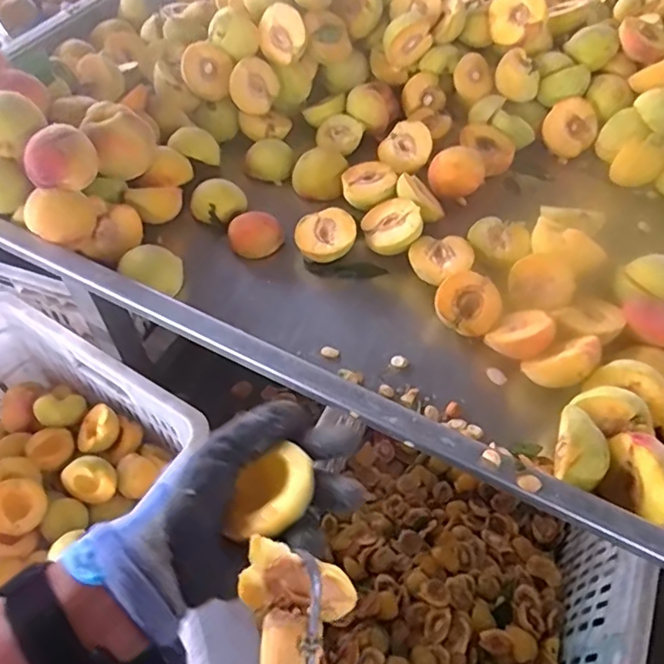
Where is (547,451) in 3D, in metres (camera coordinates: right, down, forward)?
(0.179, 0.099, 0.478)

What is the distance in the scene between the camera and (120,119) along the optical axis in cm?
54.9

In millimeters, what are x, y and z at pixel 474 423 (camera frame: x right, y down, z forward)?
(121, 78, 488)

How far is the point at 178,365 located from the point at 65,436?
177 millimetres

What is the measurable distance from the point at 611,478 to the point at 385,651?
12.74 inches

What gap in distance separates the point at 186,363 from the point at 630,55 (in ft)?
2.238

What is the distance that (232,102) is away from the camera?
651mm

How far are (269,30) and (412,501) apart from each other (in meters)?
0.625

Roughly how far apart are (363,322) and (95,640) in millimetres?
352

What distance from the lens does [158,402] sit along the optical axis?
64.1cm

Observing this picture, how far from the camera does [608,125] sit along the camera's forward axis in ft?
2.177

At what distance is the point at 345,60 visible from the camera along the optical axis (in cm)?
71.2

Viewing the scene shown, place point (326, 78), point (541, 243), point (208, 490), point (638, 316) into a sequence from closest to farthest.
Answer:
point (208, 490) → point (638, 316) → point (541, 243) → point (326, 78)

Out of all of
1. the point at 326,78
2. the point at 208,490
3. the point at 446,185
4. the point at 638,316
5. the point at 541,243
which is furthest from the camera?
the point at 326,78

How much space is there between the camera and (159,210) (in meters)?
0.581

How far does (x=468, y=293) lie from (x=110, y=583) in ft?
1.219

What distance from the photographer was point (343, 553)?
69.6cm

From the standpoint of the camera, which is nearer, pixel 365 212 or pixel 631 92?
pixel 365 212

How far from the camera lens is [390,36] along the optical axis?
66.8 cm

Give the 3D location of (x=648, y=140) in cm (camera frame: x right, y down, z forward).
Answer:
(34.7, -21.0, 62.9)

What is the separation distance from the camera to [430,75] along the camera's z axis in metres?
0.700

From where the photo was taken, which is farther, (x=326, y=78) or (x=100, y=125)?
(x=326, y=78)
